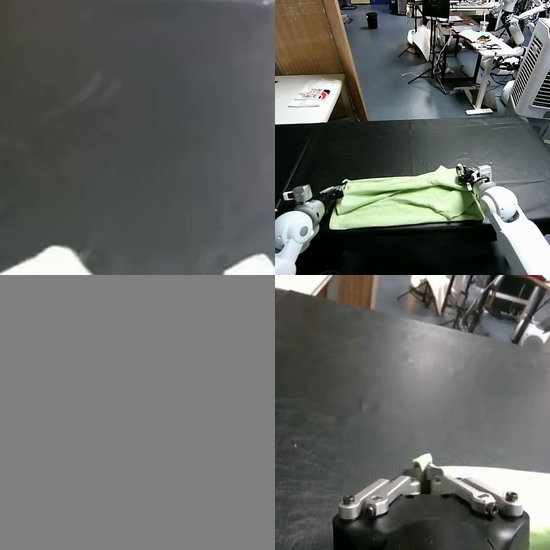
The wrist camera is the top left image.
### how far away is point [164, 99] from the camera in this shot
366 millimeters

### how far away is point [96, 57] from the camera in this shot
425 millimeters

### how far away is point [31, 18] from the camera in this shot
498 millimeters

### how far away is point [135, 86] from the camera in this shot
384 millimeters

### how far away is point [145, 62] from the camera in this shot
412 millimeters

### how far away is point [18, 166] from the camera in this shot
323 millimeters

